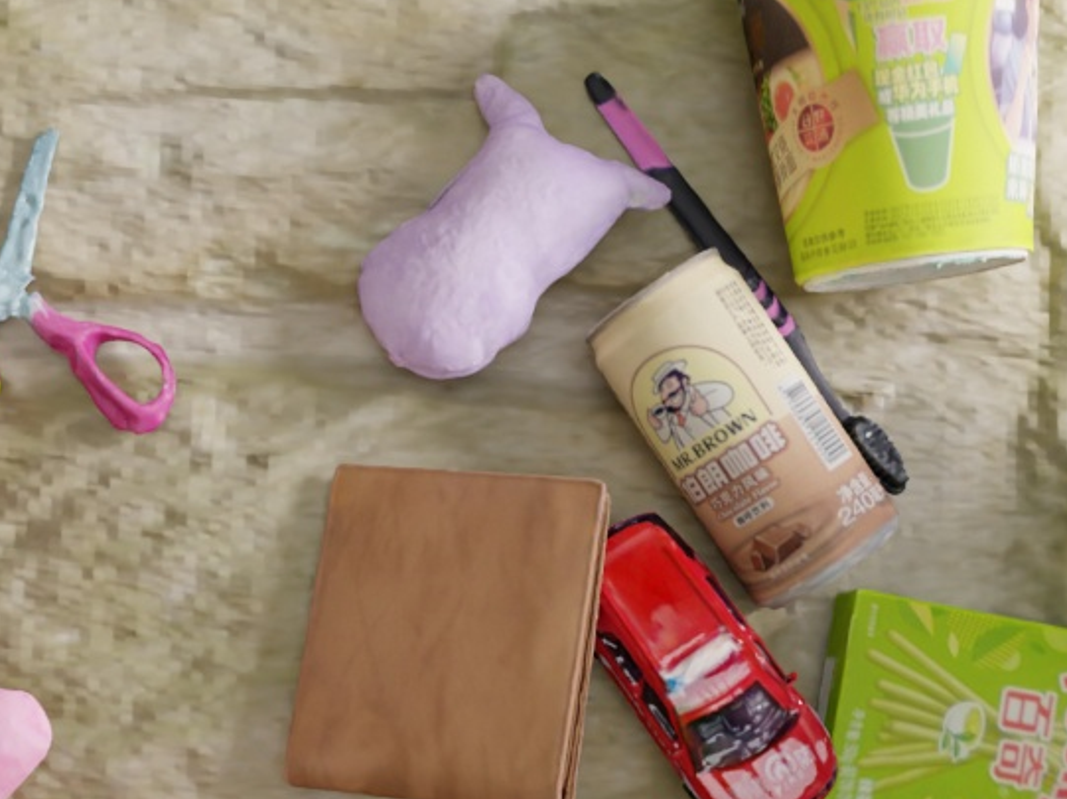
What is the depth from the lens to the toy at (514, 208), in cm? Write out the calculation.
Edge pixels: (569, 145), (417, 376)
True span parallel to the image plane ≈ 9.6 cm
Span in the image = √((569 − 417)² + (376 − 145)²) = 277 px
Focal length ≈ 1810 px
Distance = focal length × true span ÷ span in the image = 1810 × 9.6 ÷ 277 = 62.7 cm
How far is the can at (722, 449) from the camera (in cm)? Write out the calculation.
Edge pixels: (647, 284), (841, 574)
True span parallel to the image plane ≈ 12.0 cm
Span in the image = √((841 − 647)² + (574 − 284)²) = 349 px
Distance = focal length × true span ÷ span in the image = 1810 × 12.0 ÷ 349 = 62.2 cm
